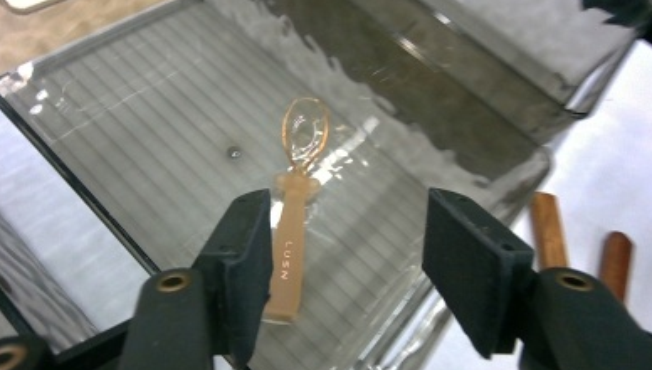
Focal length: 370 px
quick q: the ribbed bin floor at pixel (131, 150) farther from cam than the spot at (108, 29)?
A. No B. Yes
A
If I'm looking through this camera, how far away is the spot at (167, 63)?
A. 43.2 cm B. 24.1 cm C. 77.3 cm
B
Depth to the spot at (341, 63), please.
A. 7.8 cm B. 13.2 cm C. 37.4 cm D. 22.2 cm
D
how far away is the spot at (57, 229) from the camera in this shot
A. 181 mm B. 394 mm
A
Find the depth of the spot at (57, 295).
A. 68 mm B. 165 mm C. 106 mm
B
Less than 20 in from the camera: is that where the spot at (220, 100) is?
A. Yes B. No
A
